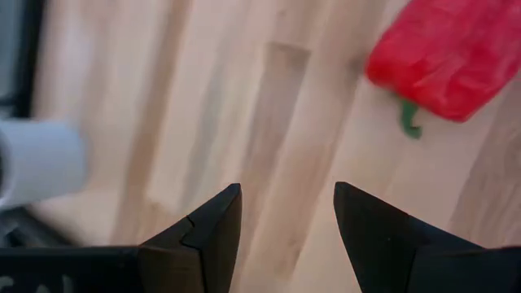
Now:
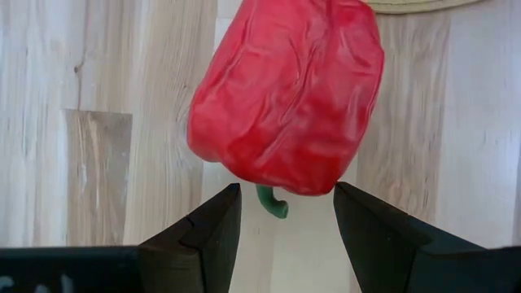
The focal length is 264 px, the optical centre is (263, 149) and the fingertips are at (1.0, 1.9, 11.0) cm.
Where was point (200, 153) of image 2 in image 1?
[373, 76]
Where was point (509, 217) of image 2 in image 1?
out of view
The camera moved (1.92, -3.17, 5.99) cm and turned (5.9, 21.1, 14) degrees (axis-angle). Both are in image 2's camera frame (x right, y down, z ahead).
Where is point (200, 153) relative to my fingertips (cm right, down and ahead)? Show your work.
Same point in image 1: (373, 76)
Lens distortion: small
Without the rotation = (373, 76) rotated by (-5.9, -21.1, -14) degrees = (254, 98)
Shift in y = 98 − 153 = -55 px
Pixels from centre = 98 − 149 = -51 px
Depth = (focal length × move down − pixels from centre × move ahead) / shift = (264 × (-3.17) − (-51) × 5.99) / (-55) = (-836.88 − (-305.49)) / (-55) = -531.39 / (-55) = 9.7 cm
Right of the camera = (x − centre x) × depth / focal length = (200 − 263) × 9.7 / 264 = -2.3 cm
Down from the camera = (y − centre y) × depth / focal length = (153 − 149) × 9.7 / 264 = 0.1 cm
From the fingertips = (right, down, depth) − fingertips = (-2.3, 0.1, 9.7) − (1.0, 1.9, 11.0) = (-3.3, -1.8, -1.3) cm
Between the fingers? no
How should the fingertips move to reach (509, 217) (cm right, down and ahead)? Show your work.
Same point in image 1: out of view, so can't triangulate
Depth by eye ≈ 14.8 cm
Right of the camera ≈ 14.0 cm
Down from the camera ≈ 3.9 cm
From the fingertips = (right, down, depth) − fingertips = (14.0, 3.9, 14.8) − (1.0, 1.9, 11.0) = (13.0, 2.0, 3.8) cm
Between the fingers? no
